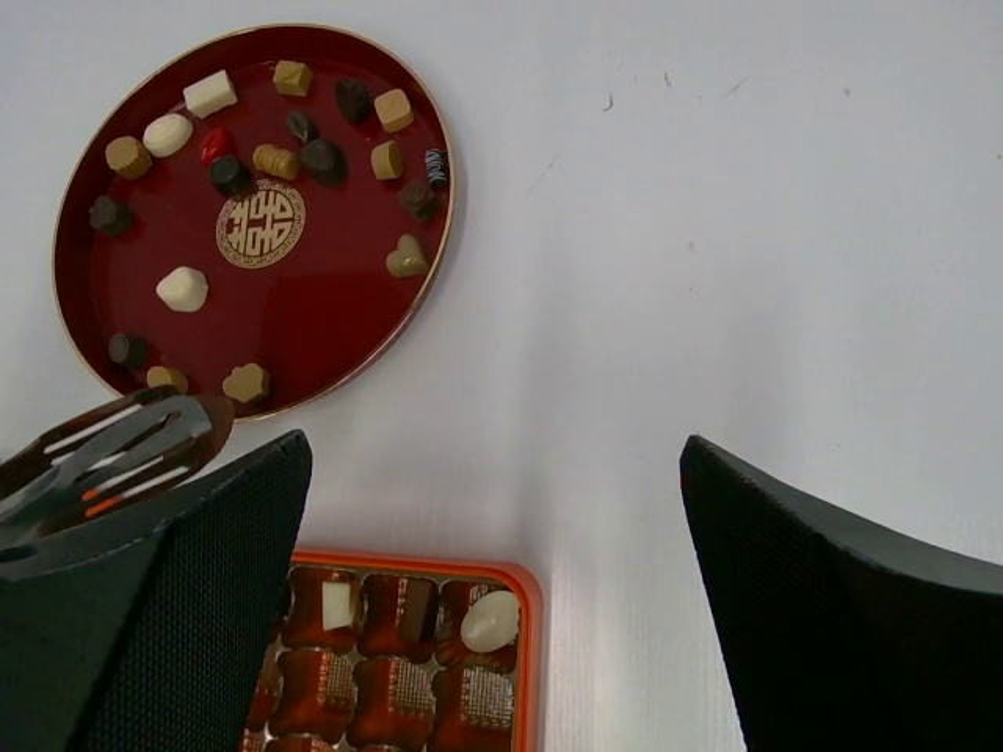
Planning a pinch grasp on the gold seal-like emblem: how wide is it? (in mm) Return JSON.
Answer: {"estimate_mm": 70}
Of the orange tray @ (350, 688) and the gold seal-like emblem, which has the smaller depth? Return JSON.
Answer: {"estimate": "orange tray"}
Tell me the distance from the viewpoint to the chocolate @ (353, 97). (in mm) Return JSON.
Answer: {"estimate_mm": 439}
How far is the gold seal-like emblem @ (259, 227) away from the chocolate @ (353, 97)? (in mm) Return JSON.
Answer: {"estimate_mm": 115}
